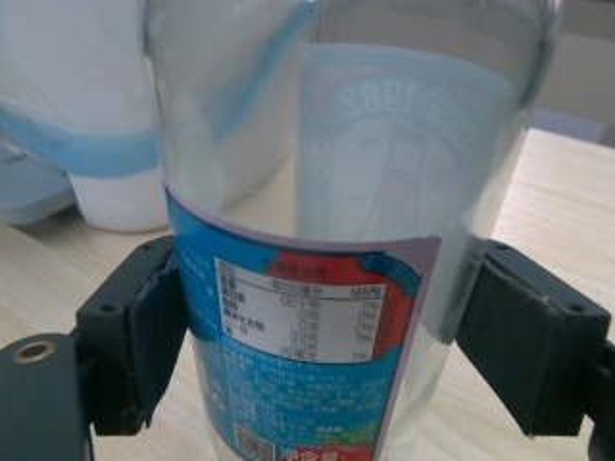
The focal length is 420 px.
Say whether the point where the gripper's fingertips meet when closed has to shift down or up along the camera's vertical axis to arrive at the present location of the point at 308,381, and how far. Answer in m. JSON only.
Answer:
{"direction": "down", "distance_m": 0.019}

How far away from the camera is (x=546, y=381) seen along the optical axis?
0.241 feet

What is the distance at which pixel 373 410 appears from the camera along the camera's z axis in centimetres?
7.6

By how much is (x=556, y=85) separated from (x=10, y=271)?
1576mm

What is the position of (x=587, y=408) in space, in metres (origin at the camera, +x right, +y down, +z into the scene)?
(0.047, 0.030, 0.073)

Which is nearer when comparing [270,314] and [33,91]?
[270,314]

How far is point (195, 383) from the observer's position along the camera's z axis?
6.62 inches

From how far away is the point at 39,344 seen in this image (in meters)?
0.062

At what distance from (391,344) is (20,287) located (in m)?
0.200

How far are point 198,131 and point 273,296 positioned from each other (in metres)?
0.027

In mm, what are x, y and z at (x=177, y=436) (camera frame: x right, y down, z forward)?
(-48, 76, 150)

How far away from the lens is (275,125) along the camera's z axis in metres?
0.055

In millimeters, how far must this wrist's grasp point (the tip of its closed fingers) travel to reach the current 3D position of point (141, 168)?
125

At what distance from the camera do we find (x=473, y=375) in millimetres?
187

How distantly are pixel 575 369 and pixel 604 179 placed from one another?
13.15 inches

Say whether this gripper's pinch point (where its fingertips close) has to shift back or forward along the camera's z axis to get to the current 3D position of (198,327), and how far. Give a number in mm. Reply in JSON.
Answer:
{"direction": "back", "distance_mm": 35}

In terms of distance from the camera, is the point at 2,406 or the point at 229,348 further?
the point at 229,348

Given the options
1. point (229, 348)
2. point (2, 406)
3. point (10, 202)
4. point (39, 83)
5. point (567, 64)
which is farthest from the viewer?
point (567, 64)

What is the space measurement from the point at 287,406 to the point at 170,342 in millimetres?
27

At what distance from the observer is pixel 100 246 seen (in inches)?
8.79

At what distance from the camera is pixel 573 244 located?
270 millimetres

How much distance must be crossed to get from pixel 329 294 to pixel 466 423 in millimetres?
140

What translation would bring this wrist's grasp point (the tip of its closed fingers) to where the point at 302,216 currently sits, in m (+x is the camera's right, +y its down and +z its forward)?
(-0.002, -0.008, -0.055)

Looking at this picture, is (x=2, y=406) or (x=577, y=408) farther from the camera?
(x=577, y=408)

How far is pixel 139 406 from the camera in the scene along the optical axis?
70 millimetres

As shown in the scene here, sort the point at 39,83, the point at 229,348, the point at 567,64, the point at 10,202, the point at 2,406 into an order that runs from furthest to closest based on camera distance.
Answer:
the point at 567,64
the point at 10,202
the point at 39,83
the point at 229,348
the point at 2,406

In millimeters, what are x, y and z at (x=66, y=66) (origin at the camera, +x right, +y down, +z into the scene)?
(-96, -65, 159)
